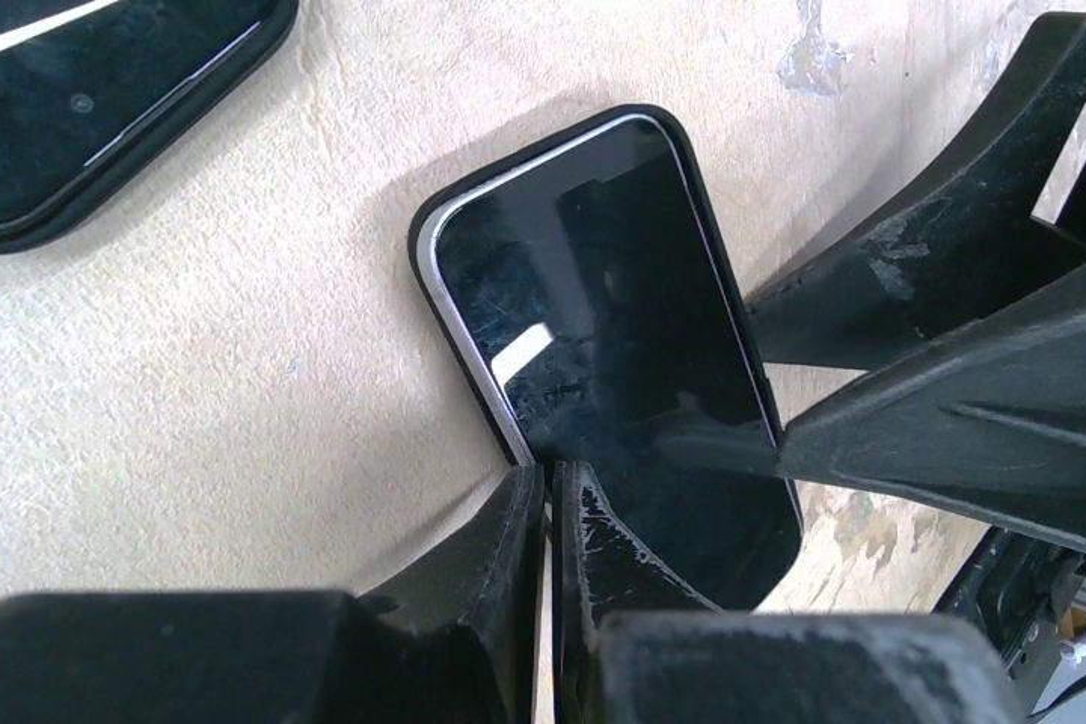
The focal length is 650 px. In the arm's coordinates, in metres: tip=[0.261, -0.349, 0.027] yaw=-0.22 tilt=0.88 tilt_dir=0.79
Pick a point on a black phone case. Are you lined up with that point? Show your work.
Black phone case: pixel (180, 116)
Spot straight below the gripper: (513, 458)
Error right in the image ≈ -0.069 m
Error up in the image ≈ 0.071 m
Image right, in the arm's axes = (cos(yaw), sin(yaw)) = (cos(-0.22), sin(-0.22)) = (0.976, -0.218)
Image up, in the arm's axes = (-sin(yaw), cos(yaw)) = (0.218, 0.976)
Move = error right * image right + error up * image up = -0.069 * (0.976, -0.218) + 0.071 * (0.218, 0.976) = (-0.052, 0.084) m
New position = tip + move = (0.261, -0.349) + (-0.052, 0.084) = (0.209, -0.265) m
Length of the move = sqrt((-0.052)^2 + 0.084^2) = 0.099 m
Lined up (within 0.02 m)? 0.099 >= 0.02, so no
